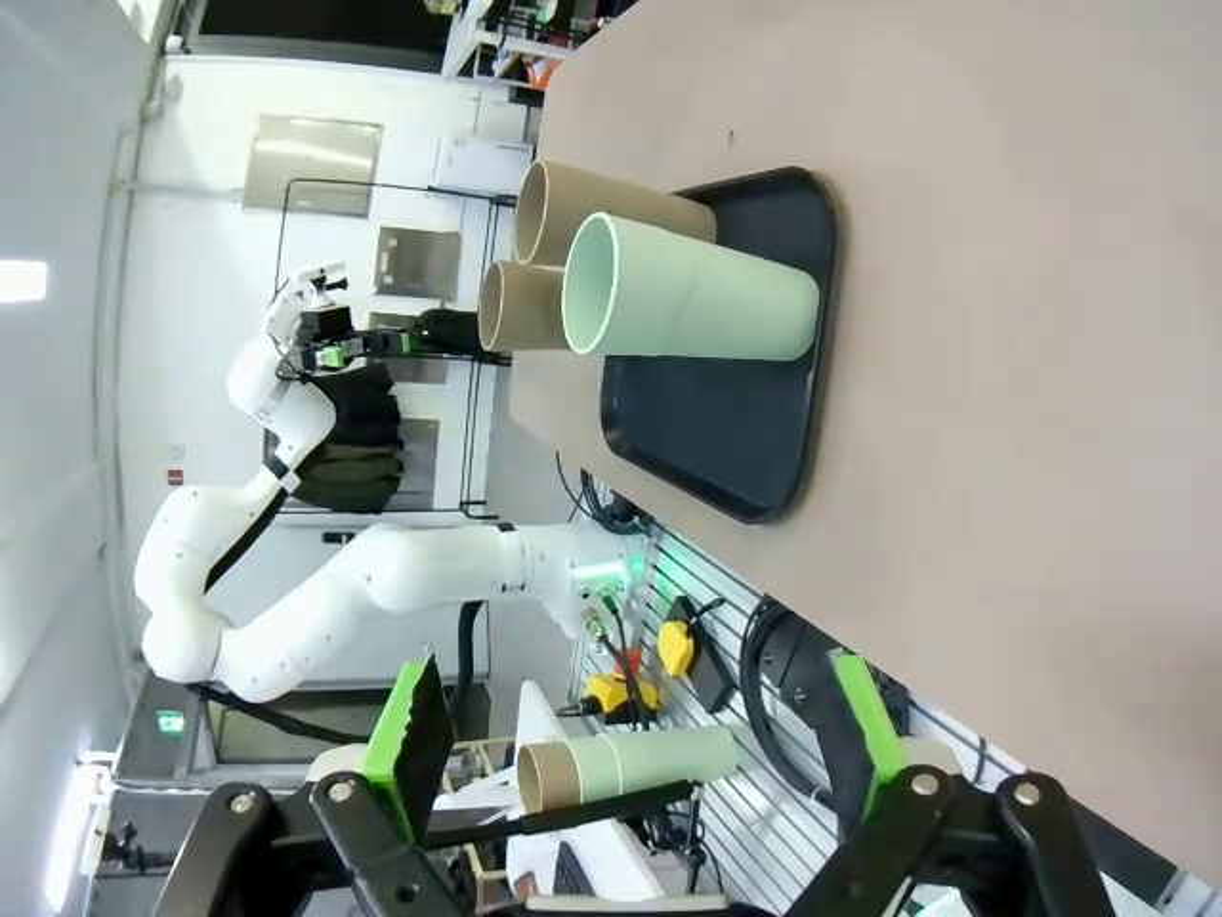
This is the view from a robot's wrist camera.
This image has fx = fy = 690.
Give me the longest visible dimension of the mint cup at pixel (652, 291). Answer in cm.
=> 17.1 centimetres
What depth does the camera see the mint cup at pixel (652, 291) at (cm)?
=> 38.2 centimetres
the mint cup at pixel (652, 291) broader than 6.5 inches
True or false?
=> false
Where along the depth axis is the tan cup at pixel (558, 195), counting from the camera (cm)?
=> 49.0 centimetres
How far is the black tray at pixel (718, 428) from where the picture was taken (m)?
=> 0.565 metres
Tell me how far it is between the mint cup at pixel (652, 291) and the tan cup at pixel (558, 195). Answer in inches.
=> 6.5 inches
